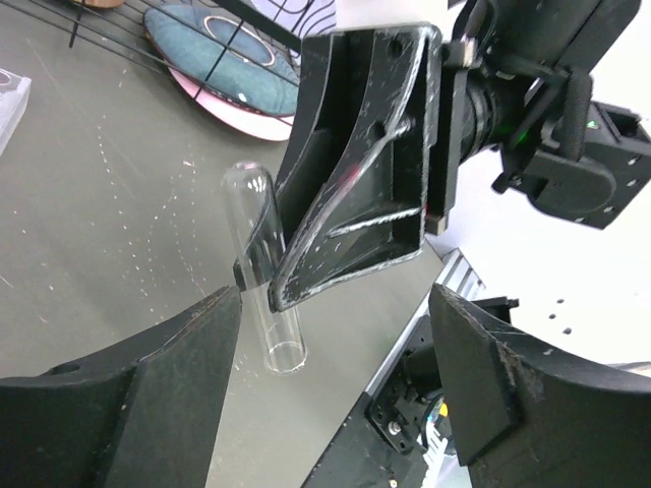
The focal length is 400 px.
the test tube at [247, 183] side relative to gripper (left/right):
left
